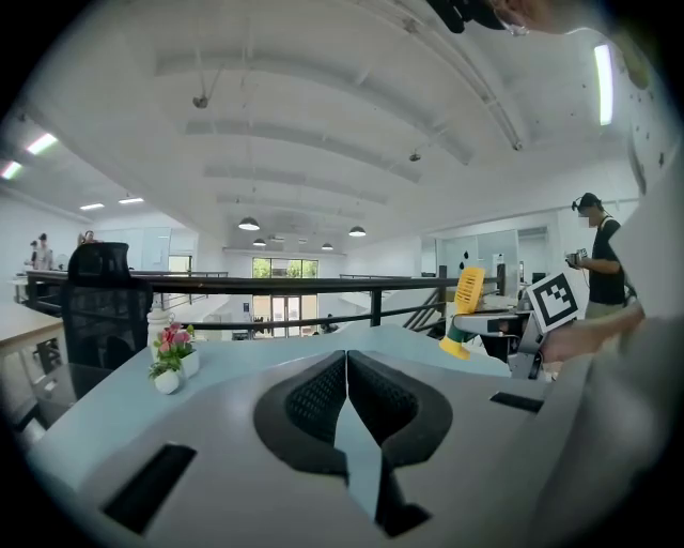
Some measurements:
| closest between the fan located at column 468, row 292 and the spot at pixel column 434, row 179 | the fan located at column 468, row 292 |
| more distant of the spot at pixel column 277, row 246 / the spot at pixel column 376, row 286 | the spot at pixel column 277, row 246 |
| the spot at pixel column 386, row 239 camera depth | 5.52 meters |
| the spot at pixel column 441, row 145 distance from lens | 2.31 meters |
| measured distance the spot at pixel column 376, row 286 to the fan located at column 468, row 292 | 0.76 meters |
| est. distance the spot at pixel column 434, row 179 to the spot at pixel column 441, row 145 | 1.52 meters |
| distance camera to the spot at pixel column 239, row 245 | 5.59 meters |
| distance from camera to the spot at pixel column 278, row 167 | 3.42 meters |
